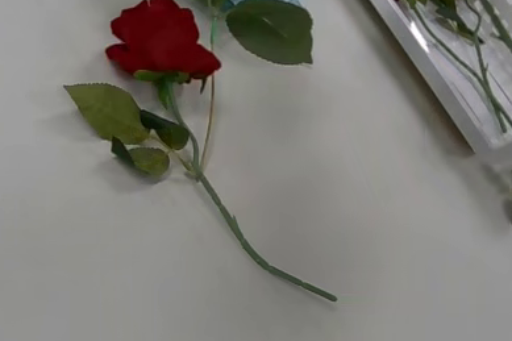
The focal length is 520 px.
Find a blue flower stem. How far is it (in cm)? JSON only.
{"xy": [196, 173], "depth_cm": 44.7}
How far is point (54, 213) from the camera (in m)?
0.38
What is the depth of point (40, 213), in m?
0.37
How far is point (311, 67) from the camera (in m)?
0.59
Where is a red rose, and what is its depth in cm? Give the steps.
Location: (163, 36)
Opposite edges: (121, 67), (196, 26)
Size in the image = sqrt((196 - 121)^2 + (67 - 26)^2) = 85 px
True size: about 7.3 cm
Distance = focal length * true size / size in the image = 520 * 7.3 / 85 = 44.7 cm
